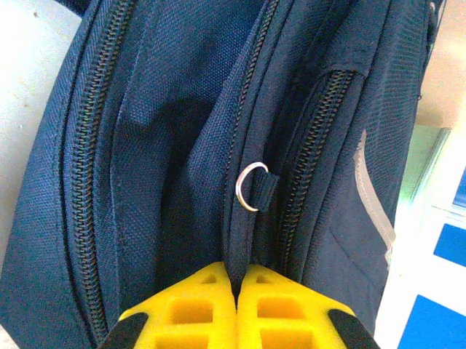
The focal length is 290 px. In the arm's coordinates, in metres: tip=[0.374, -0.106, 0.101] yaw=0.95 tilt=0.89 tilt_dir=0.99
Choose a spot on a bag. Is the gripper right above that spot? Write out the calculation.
Bag: pixel (135, 145)
Where the gripper would land: (200, 258)
Offset right in the picture ≈ -0.008 m
Offset up in the picture ≈ 0.042 m
Picture right, in the arm's axes = (cos(yaw), sin(yaw)) = (cos(0.95), sin(0.95)) = (0.582, 0.813)
Picture up, in the arm's axes = (-sin(yaw), cos(yaw)) = (-0.813, 0.582)
Move = offset right × picture right + offset up × picture up = -0.008 × (0.582, 0.813) + 0.042 × (-0.813, 0.582) = (-0.039, 0.018) m
Target = tip + move = (0.374, -0.106) + (-0.039, 0.018) = (0.335, -0.088) m
Distance to move = √((-0.039)² + 0.018²) = 0.043 m
Lined up (within 0.02 m)? 0.043 ≥ 0.02, so no
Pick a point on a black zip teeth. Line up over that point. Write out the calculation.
Black zip teeth: pixel (306, 159)
Where the gripper would land: (200, 258)
Offset right in the picture ≈ 0.021 m
Offset up in the picture ≈ 0.038 m
Picture right, in the arm's axes = (cos(yaw), sin(yaw)) = (cos(0.95), sin(0.95)) = (0.582, 0.813)
Picture up, in the arm's axes = (-sin(yaw), cos(yaw)) = (-0.813, 0.582)
Move = offset right × picture right + offset up × picture up = 0.021 × (0.582, 0.813) + 0.038 × (-0.813, 0.582) = (-0.019, 0.039) m
Target = tip + move = (0.374, -0.106) + (-0.019, 0.039) = (0.355, -0.067) m
Distance to move = √((-0.019)² + 0.039²) = 0.043 m
Lined up before the move (within 0.02 m)? 0.043 ≥ 0.02, so no
